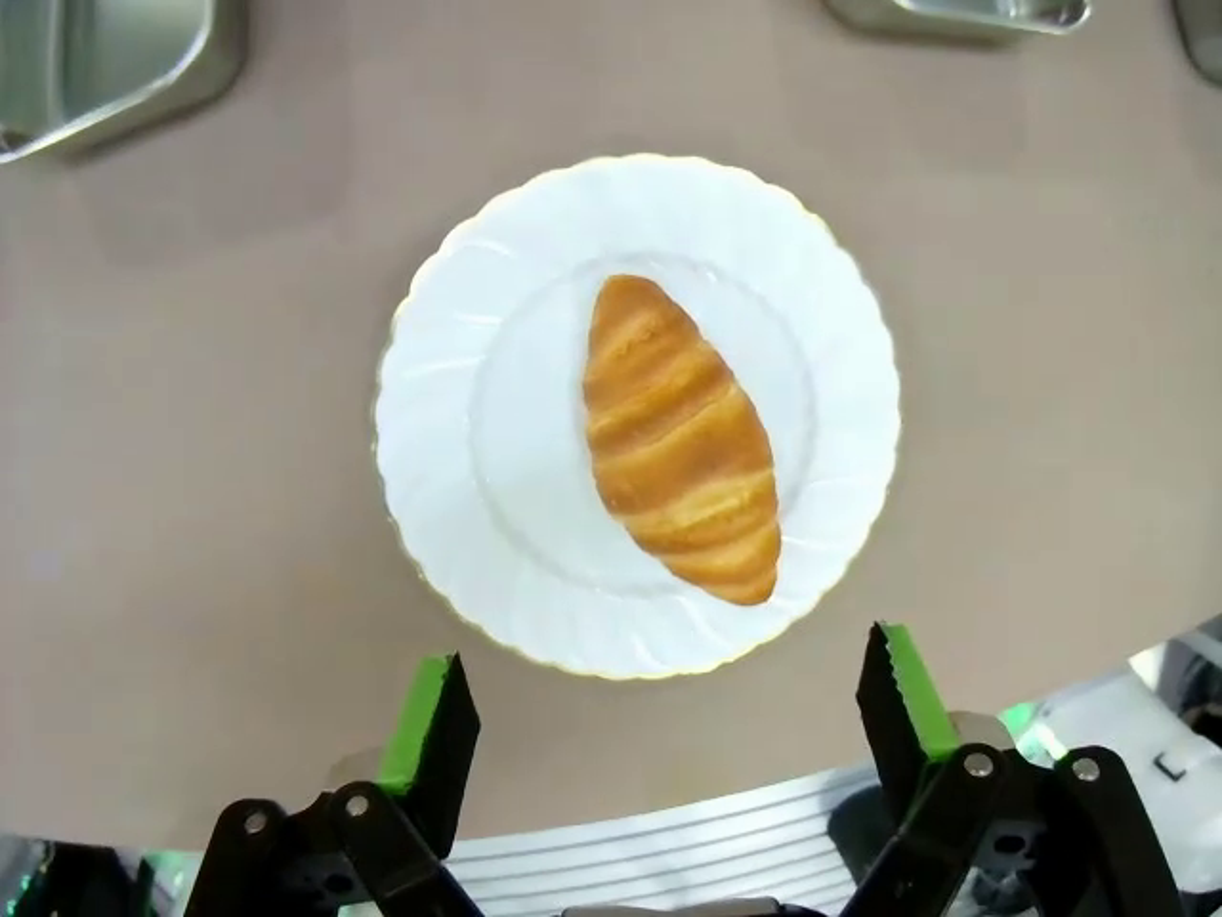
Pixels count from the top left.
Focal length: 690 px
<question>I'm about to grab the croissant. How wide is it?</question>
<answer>0.07 meters</answer>
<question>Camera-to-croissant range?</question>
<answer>0.25 meters</answer>
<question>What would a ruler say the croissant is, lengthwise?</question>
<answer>0.13 meters</answer>
